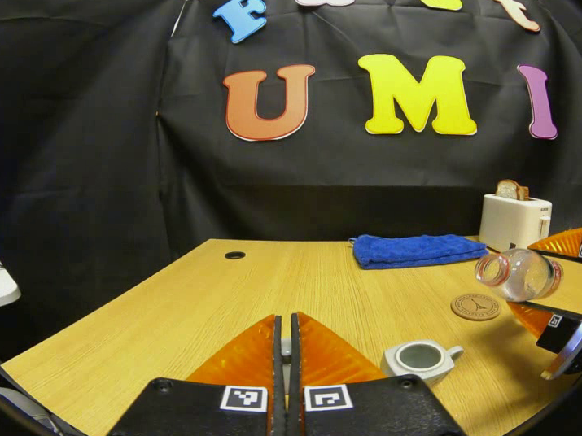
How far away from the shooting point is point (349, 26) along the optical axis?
0.623 metres

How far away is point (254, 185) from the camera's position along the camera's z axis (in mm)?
780

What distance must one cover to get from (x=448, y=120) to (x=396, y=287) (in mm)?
558

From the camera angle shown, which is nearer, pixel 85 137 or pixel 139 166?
pixel 85 137

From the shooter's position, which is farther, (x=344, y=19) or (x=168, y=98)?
(x=168, y=98)

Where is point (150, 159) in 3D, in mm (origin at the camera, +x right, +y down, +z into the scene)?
(-483, -226, 778)

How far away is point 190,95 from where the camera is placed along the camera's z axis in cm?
77.8

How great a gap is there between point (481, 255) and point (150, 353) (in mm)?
681

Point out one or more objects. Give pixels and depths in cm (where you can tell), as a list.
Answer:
- folded blue towel (418, 250): 55.6 cm
- teapot (421, 359)
- table (193, 302): 39.4 cm
- coaster (475, 307): 31.5 cm
- white toaster (514, 221)

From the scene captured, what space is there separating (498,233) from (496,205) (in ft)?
0.269

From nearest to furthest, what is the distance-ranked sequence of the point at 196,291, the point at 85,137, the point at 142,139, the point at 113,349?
the point at 113,349, the point at 196,291, the point at 85,137, the point at 142,139

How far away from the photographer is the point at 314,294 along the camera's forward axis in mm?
437

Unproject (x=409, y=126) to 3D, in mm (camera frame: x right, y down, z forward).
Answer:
(338, -293, 646)

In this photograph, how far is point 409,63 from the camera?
59.8cm

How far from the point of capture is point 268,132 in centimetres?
75.5

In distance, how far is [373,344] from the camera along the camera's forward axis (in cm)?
28.3

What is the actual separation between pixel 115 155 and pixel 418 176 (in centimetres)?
91.3

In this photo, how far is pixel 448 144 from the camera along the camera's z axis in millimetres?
621
